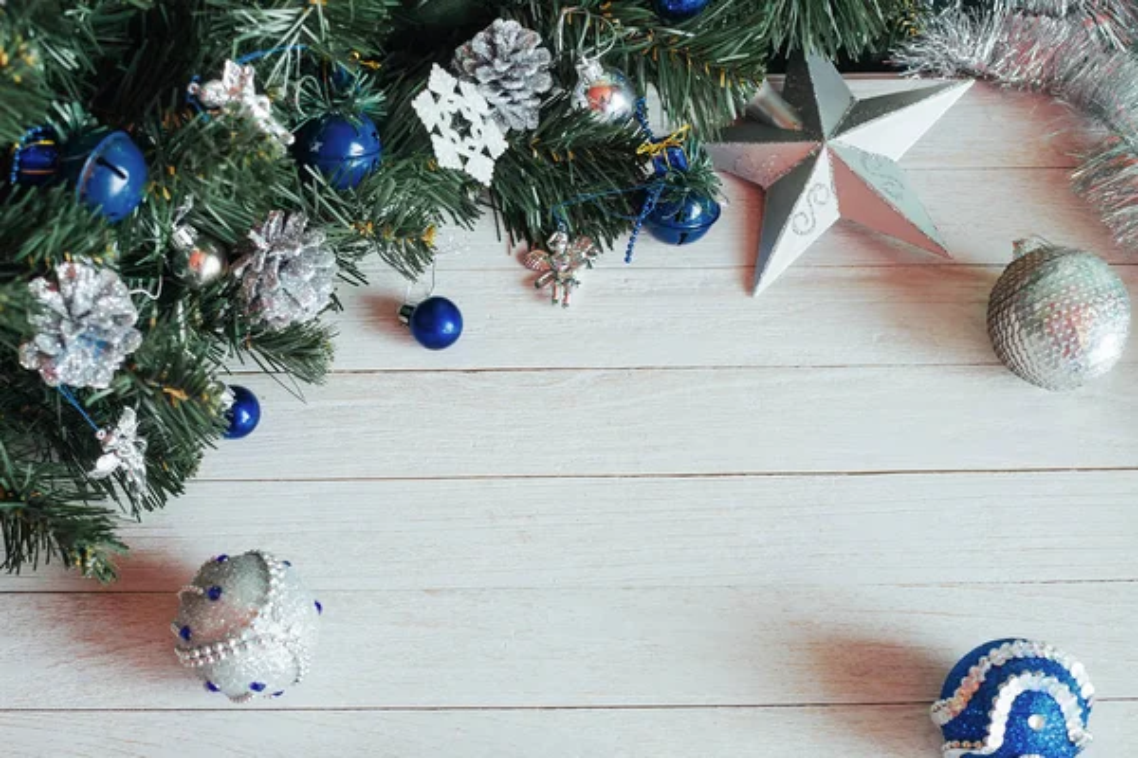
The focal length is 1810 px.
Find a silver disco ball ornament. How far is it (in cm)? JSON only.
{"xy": [1059, 315], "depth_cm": 78.9}
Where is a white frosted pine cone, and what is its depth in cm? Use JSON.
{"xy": [287, 273], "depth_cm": 73.6}
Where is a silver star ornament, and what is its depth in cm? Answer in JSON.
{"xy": [831, 160], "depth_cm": 83.2}
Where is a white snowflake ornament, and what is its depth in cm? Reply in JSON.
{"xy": [459, 126], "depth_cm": 78.0}
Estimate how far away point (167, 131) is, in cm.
67.4
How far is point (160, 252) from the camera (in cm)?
72.1
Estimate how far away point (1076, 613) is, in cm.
78.3
